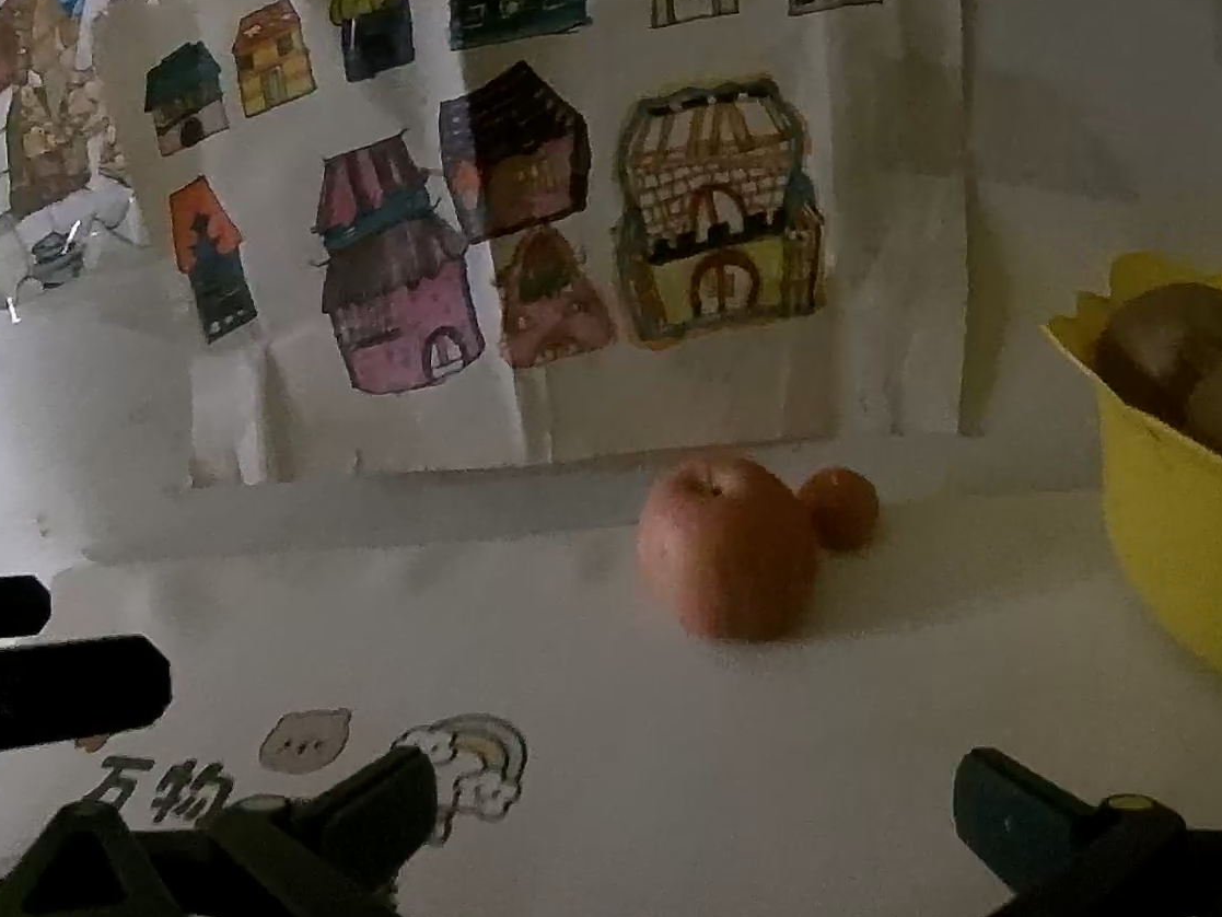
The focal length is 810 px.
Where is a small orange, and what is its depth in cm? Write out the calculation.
Location: (840, 509)
Edge pixels: (824, 469), (863, 547)
Span in pixels = sqrt((863 - 824)^2 + (547 - 469)^2) = 87 px
Real span ≈ 3.6 cm
Distance from the camera = focal length * real span / span in pixels = 810 * 3.6 / 87 = 33.5 cm
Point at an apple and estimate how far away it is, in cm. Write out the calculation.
Location: (728, 547)
Edge pixels: (728, 457), (728, 642)
Span in pixels = 642 - 457 = 185 px
Real span ≈ 6.6 cm
Distance from the camera = focal length * real span / span in pixels = 810 * 6.6 / 185 = 28.9 cm
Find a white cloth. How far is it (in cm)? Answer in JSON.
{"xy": [906, 785], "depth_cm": 22.6}
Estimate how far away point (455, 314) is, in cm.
32.3
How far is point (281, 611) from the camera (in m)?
0.352
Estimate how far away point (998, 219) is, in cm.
28.6
